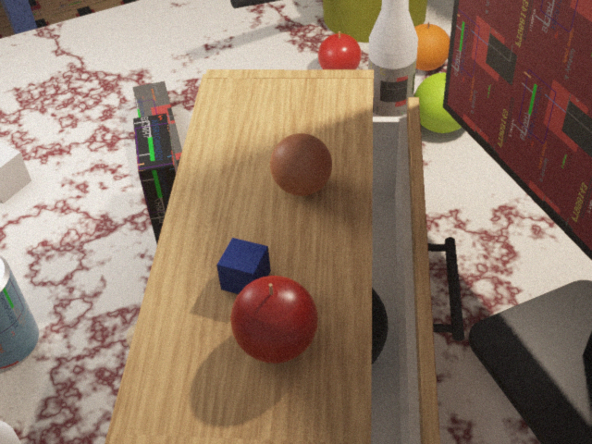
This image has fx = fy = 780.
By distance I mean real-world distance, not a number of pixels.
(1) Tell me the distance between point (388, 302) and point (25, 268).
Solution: My estimate is 0.424 m.
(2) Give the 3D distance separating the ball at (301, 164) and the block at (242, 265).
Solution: Looks like 0.113 m.
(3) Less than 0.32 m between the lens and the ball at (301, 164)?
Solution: no
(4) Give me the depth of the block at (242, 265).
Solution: Looks like 0.620 m.
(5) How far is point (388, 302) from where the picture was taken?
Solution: The depth is 0.821 m.
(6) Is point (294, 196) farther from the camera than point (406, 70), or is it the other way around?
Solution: The more distant is point (406, 70).
